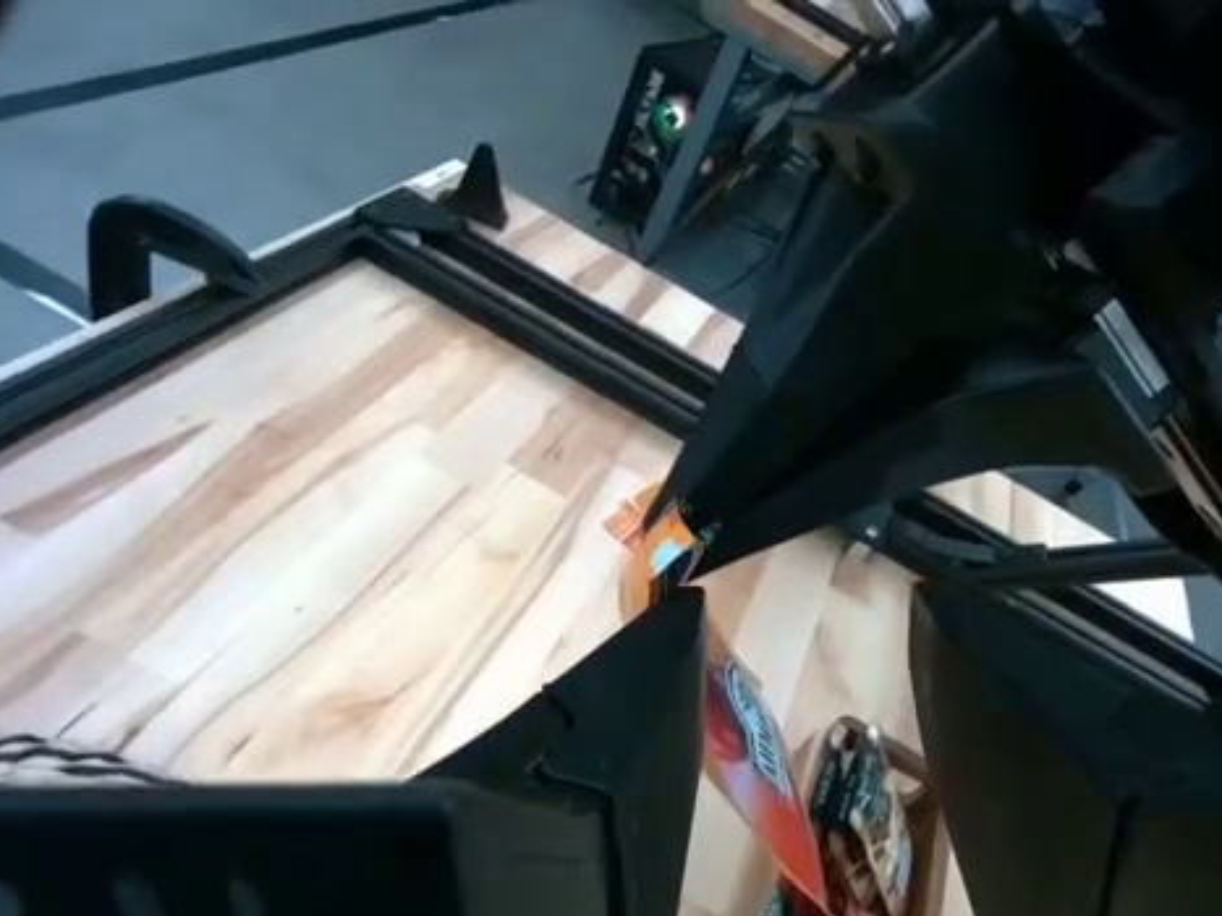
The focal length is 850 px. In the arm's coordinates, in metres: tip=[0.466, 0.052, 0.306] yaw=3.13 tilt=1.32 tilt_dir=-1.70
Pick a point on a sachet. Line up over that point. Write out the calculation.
Sachet: at (736, 721)
Spot straight below the gripper: (717, 760)
Gap right in the image: about 0.003 m
Gap up in the image: about 0.007 m
Image right, in the arm's axes = (cos(yaw), sin(yaw)) = (cos(3.13), sin(3.13)) = (-1.000, 0.012)
Image up, in the arm's axes = (-sin(yaw), cos(yaw)) = (-0.012, -1.000)
Move = gap right * image right + gap up * image up = 0.003 * (-1.000, 0.012) + 0.007 * (-0.012, -1.000) = (-0.003, -0.007) m
New position = tip + move = (0.466, 0.052) + (-0.003, -0.007) = (0.463, 0.045) m
Length of the move = sqrt((-0.003)^2 + (-0.007)^2) = 0.008 m
Lined up before the move (within 0.02 m)? 0.008 < 0.02, so yes
